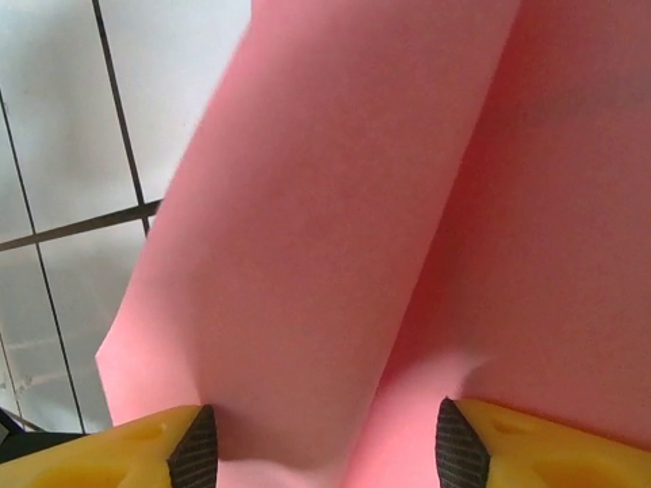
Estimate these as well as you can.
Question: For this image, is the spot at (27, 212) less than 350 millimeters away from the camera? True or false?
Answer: true

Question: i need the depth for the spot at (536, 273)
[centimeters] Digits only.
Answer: 8.0

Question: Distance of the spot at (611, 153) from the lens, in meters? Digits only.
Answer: 0.070

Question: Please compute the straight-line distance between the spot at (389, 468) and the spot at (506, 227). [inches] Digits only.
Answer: 2.2

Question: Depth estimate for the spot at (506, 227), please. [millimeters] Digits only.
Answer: 82

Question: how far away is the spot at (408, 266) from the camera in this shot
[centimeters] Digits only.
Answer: 8.6

